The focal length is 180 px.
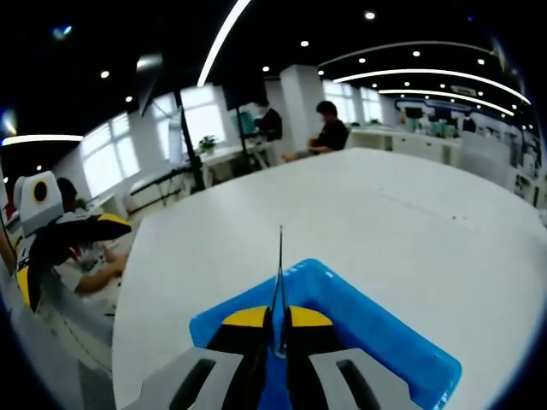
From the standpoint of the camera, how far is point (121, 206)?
2.945m

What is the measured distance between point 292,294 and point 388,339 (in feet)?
0.320

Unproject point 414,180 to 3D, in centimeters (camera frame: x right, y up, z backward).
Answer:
(41.4, 11.4, -41.9)

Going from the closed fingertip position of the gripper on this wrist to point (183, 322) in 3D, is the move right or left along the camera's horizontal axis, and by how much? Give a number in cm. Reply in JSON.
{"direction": "left", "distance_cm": 11.4}

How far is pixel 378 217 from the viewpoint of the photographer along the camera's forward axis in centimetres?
29.5

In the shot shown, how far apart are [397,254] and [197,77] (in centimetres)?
453.9

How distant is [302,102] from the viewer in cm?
310.8

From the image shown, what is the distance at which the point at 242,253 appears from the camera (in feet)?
0.906

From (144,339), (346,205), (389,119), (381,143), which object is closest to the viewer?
(144,339)

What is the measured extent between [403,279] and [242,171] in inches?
100.09

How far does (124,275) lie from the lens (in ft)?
0.841

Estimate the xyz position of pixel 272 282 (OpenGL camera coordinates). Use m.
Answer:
(-0.003, -0.054, -0.147)

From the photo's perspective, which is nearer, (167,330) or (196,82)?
(167,330)

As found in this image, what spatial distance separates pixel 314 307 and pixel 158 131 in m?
4.319

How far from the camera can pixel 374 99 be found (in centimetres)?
455.6

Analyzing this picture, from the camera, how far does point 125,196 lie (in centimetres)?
307.1

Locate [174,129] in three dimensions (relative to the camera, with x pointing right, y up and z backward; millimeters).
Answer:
(-449, 397, -644)

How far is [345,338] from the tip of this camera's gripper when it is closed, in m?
0.074

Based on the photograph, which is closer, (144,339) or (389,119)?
(144,339)

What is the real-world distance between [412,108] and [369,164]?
4799mm

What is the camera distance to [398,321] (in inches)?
3.38

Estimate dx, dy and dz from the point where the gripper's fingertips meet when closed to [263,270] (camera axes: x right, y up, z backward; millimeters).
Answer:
(-20, -7, -110)

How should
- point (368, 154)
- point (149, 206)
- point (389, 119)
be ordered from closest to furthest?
1. point (368, 154)
2. point (149, 206)
3. point (389, 119)

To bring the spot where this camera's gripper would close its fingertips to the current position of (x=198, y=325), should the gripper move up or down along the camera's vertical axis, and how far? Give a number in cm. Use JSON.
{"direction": "down", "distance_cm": 2.0}

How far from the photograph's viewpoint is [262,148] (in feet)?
6.911

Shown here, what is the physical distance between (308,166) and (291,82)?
3.546 m
